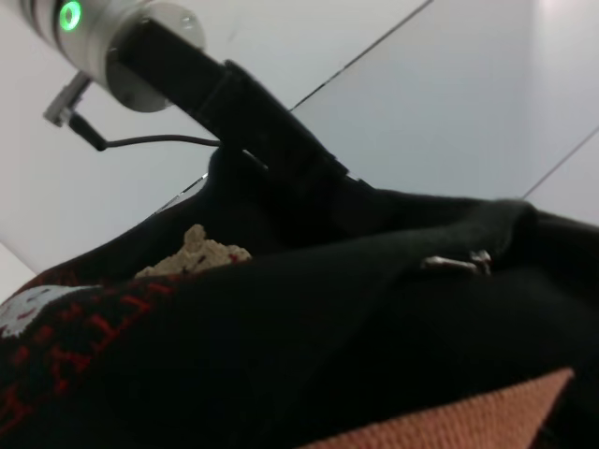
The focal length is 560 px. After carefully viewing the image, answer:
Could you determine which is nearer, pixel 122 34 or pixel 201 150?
pixel 122 34

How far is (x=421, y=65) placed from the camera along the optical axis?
861mm

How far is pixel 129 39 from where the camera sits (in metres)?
0.225

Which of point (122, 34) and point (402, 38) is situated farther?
point (402, 38)

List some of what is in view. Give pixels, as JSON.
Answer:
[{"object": "zipper", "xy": [456, 265]}]

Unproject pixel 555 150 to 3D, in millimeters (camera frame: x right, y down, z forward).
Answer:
(316, -96, 725)

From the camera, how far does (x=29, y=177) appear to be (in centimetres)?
73.5

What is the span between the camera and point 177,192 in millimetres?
863

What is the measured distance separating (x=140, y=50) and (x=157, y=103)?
1.11 inches

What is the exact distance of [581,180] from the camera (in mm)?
693

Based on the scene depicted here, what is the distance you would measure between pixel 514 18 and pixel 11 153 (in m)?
0.727

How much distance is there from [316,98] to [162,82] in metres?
0.688

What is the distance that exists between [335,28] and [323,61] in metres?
0.051

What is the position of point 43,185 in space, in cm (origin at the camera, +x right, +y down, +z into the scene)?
(-34.4, -5.3, 75.0)

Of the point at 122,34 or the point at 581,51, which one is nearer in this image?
the point at 122,34

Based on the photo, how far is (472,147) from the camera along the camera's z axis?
0.759m

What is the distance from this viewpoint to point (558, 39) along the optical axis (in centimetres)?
81.4

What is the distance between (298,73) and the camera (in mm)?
870
